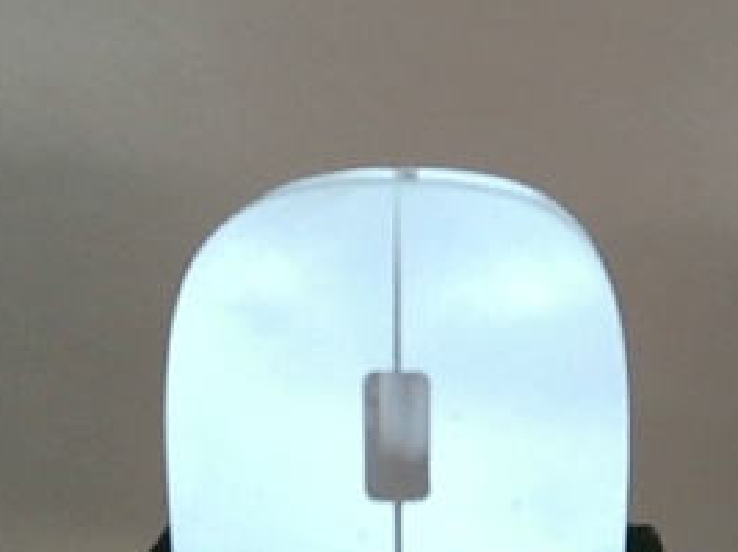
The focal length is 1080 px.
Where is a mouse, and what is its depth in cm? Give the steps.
Position in the image: (396, 349)
Edge pixels: (169, 513), (626, 513)
Size in pixels = 626 − 169 = 457 px
Real size ≈ 5.5 cm
Depth = focal length × real size ÷ size in pixels = 1080 × 5.5 ÷ 457 = 13.0 cm
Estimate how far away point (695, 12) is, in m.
0.337
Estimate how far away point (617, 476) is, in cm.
12.8
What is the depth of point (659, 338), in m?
0.343
